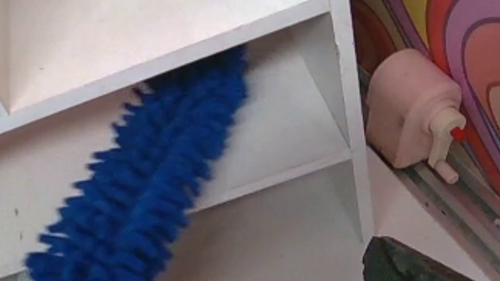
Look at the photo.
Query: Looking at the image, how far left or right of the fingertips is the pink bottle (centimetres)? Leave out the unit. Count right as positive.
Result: +18.9
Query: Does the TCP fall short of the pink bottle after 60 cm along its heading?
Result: no
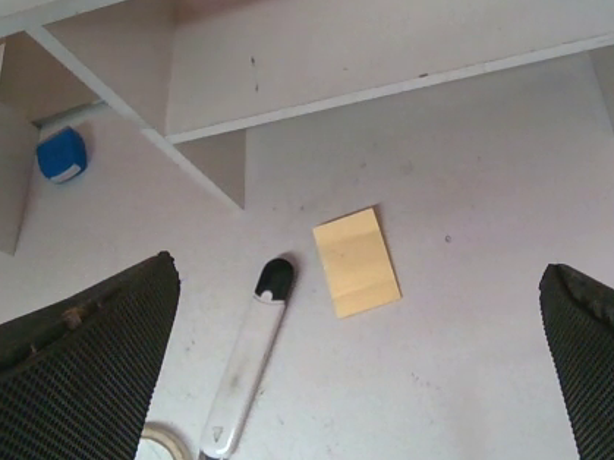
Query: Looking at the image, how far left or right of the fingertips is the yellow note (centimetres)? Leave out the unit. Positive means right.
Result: -1.0
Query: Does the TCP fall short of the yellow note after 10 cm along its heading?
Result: yes
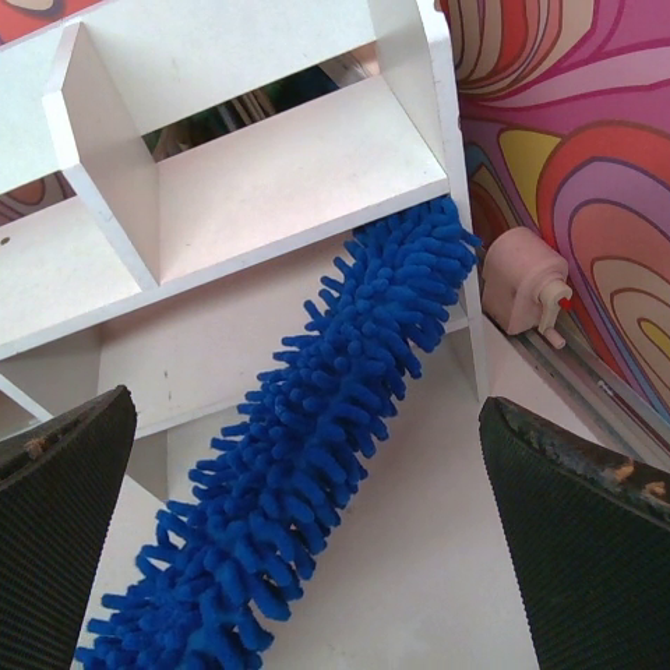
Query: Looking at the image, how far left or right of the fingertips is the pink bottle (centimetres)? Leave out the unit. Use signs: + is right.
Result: +19.1
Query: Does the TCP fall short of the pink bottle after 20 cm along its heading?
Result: yes
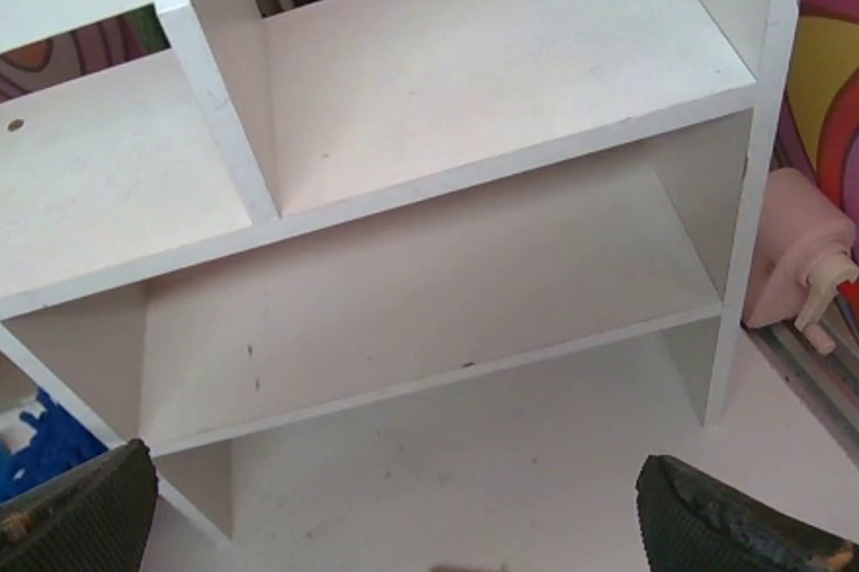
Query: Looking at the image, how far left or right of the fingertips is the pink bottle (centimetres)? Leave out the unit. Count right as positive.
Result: +23.9
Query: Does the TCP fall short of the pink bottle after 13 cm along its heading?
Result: yes
